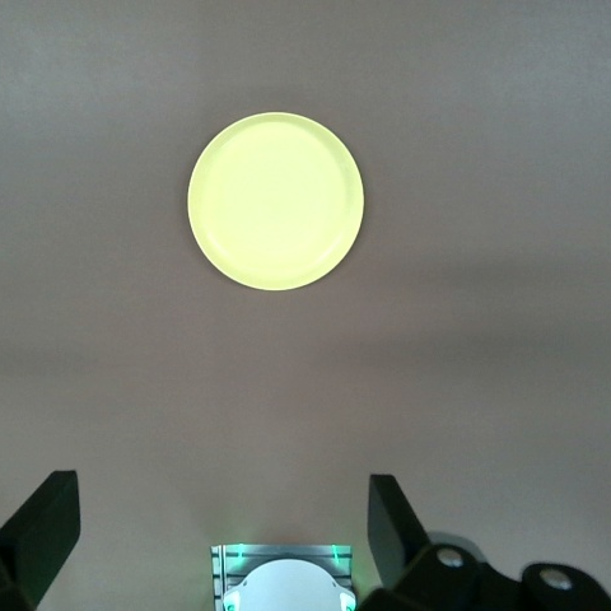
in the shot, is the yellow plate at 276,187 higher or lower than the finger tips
higher
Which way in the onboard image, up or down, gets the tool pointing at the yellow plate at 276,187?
up
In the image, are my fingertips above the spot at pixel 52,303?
no
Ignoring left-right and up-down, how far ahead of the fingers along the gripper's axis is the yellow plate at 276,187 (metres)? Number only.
0.378
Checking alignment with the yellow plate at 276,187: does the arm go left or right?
right
